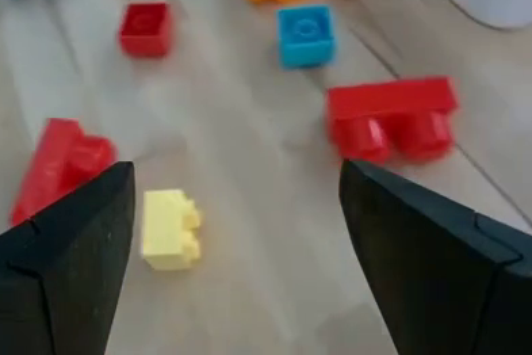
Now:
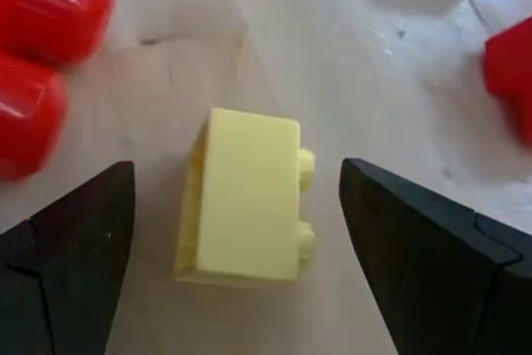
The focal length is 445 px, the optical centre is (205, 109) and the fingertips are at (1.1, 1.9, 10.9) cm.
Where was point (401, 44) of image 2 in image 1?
[270, 126]
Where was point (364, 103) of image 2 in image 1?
[249, 165]
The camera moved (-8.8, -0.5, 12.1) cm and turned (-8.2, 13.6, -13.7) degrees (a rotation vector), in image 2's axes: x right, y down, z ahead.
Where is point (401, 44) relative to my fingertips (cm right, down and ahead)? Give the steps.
In image 1: (270, 126)
Lens distortion: small
Without the rotation = (270, 126) rotated by (8.2, -13.6, 13.7) degrees = (166, 65)
Shift in x = 166 − 401 = -235 px
Pixels from centre = 166 − 205 = -39 px
Depth = (focal length × move right − pixels from centre × move ahead) ÷ shift = (445 × (-8.8) − (-39) × 12.1) ÷ (-235) = (-3916 − (-471.9)) ÷ (-235) = -3444.1 ÷ (-235) = 14.7 cm
Right of the camera = (x − centre x) × depth ÷ focal length = (401 − 205) × 14.7 ÷ 445 = 6.5 cm
Down from the camera = (y − centre y) × depth ÷ focal length = (44 − 109) × 14.7 ÷ 445 = -2.1 cm
Offset = (right, down, depth) − fingertips = (6.5, -2.1, 14.7) − (1.1, 1.9, 10.9) = (5.4, -4.0, 3.8) cm
Between the fingers? no
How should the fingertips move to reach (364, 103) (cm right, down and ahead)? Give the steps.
In image 1: (249, 165)
Lens distortion: small
Without the rotation = (249, 165) rotated by (8.2, -13.6, 13.7) degrees = (137, 98)
Shift in x = 137 − 364 = -227 px
Pixels from centre = 137 − 205 = -68 px
Depth = (focal length × move right − pixels from centre × move ahead) ÷ shift = (445 × (-8.8) − (-68) × 12.1) ÷ (-227) = (-3916 − (-822.8)) ÷ (-227) = -3093.2 ÷ (-227) = 13.6 cm
Right of the camera = (x − centre x) × depth ÷ focal length = (364 − 205) × 13.6 ÷ 445 = 4.9 cm
Down from the camera = (y − centre y) × depth ÷ focal length = (103 − 109) × 13.6 ÷ 445 = -0.2 cm
Offset = (right, down, depth) − fingertips = (4.9, -0.2, 13.6) − (1.1, 1.9, 10.9) = (3.8, -2.1, 2.7) cm
Between the fingers? no
